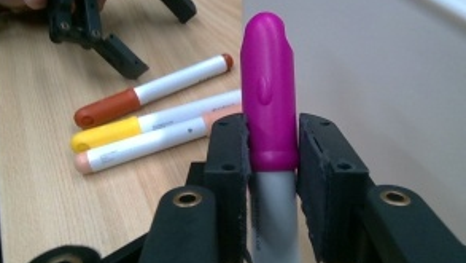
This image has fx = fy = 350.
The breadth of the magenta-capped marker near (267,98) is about 17 millimetres.
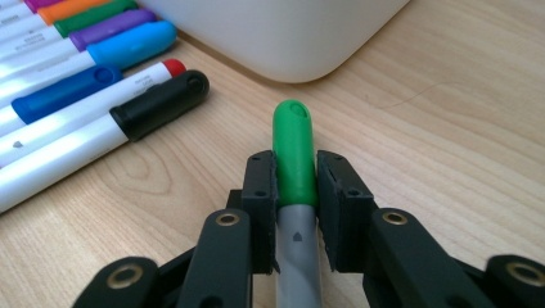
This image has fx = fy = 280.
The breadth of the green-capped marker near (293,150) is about 14 millimetres.
